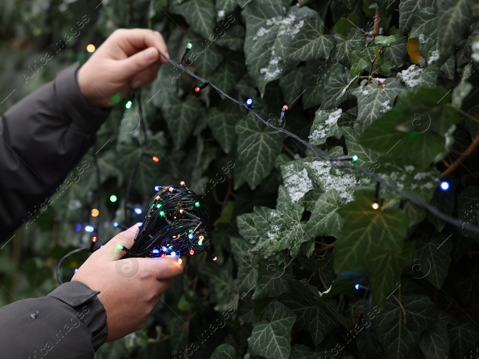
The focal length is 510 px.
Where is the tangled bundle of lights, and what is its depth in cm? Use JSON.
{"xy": [173, 225], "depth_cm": 60.5}
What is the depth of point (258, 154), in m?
0.750
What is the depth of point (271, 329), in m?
0.663
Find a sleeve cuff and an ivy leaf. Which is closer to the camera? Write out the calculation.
Sleeve cuff: pixel (85, 309), depth ≈ 58.5 cm
Ivy leaf: pixel (412, 126), depth ≈ 47.1 cm
Comparison: 47.1 < 58.5
Answer: ivy leaf
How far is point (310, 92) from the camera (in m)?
0.709
